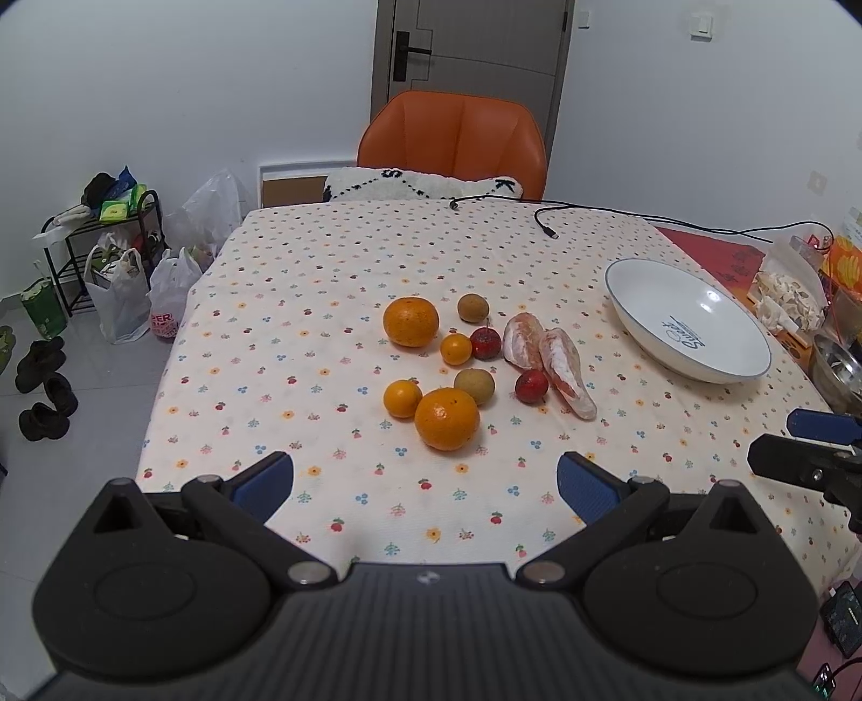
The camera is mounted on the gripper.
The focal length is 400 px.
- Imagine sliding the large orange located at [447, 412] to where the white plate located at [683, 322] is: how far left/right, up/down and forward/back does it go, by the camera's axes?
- right by 0.280 metres, then up by 0.073 metres, then forward by 0.157 metres
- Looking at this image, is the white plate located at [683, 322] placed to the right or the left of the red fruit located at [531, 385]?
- right
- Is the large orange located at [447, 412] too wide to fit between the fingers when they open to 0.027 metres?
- yes
